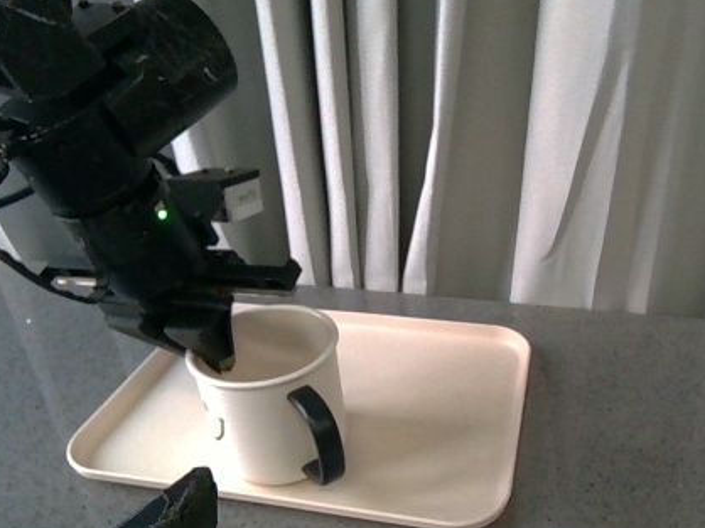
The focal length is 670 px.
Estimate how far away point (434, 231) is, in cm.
61.6
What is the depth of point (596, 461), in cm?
45.8
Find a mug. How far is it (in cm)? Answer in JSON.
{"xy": [277, 415], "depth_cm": 39.0}
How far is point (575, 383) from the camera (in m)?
0.534
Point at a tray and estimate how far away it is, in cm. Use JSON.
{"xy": [434, 390], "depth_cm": 52.6}
